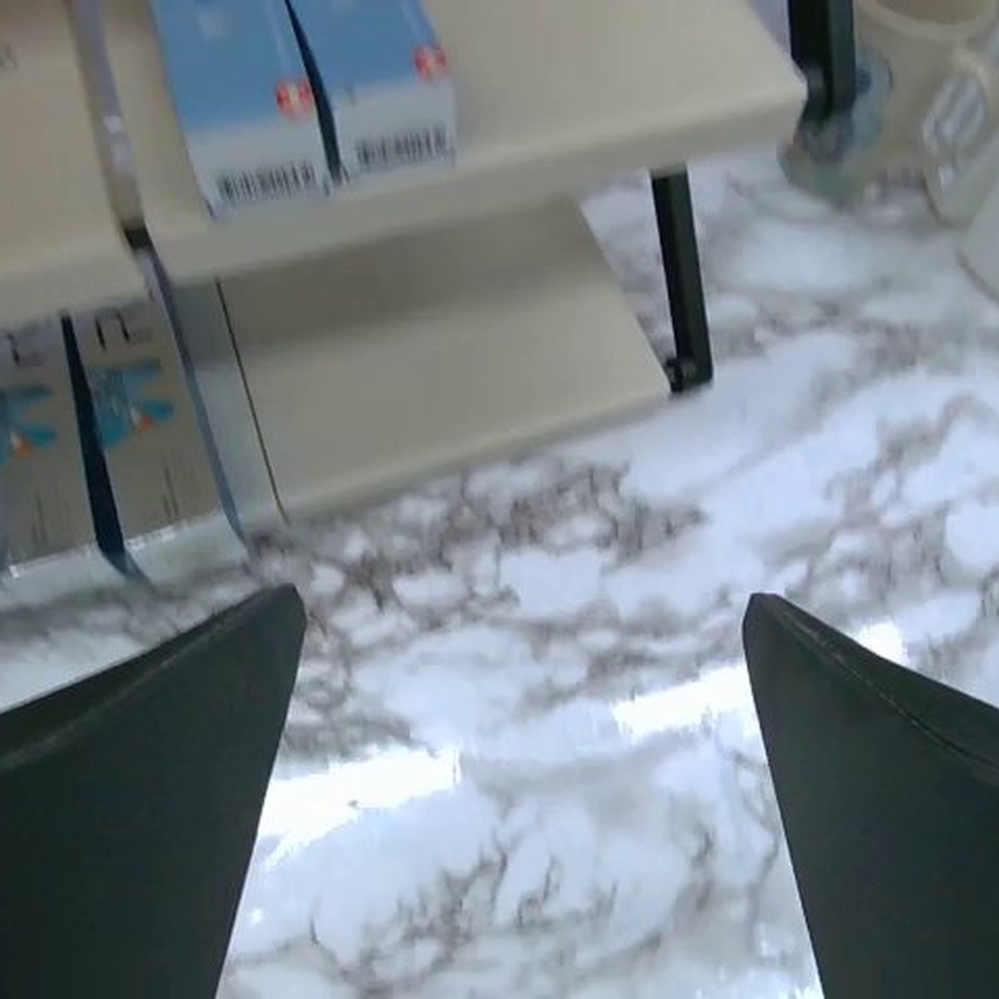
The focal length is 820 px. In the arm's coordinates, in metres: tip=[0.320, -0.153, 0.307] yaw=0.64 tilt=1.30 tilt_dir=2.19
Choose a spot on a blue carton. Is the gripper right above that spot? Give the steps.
Blue carton: at (236, 71)
Where the gripper would land: (483, 782)
Offset right in the image ≈ -0.080 m
Offset up in the image ≈ 0.159 m
Image right, in the arm's axes = (cos(yaw), sin(yaw)) = (cos(0.64), sin(0.64)) = (0.802, 0.597)
Image up, in the arm's axes = (-sin(yaw), cos(yaw)) = (-0.597, 0.802)
Move = offset right · image right + offset up · image up = -0.080 · (0.802, 0.597) + 0.159 · (-0.597, 0.802) = (-0.159, 0.080) m
Goal = tip + move = (0.320, -0.153) + (-0.159, 0.080) = (0.161, -0.073) m
Distance to move = √((-0.159)² + 0.080²) = 0.178 m
Lined up (within 0.02 m)? 0.178 ≥ 0.02, so no
